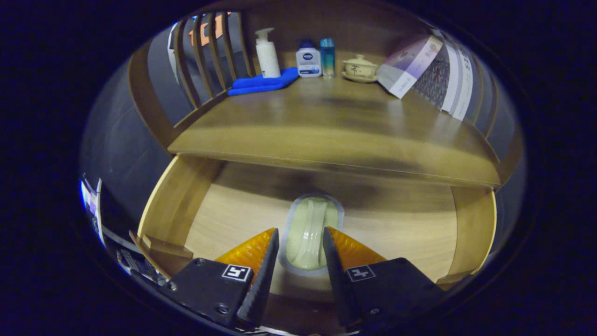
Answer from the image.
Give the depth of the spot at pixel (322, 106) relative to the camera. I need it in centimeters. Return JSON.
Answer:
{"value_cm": 18.1}
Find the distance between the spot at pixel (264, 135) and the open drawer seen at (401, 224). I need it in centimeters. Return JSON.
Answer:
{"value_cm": 23.0}
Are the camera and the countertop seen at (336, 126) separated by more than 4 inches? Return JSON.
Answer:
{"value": true}
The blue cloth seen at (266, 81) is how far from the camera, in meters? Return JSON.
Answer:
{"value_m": 0.253}
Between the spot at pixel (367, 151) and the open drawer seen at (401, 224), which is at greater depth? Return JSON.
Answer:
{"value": "open drawer seen at (401, 224)"}
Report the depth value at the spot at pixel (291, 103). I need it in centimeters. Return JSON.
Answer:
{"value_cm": 19.7}
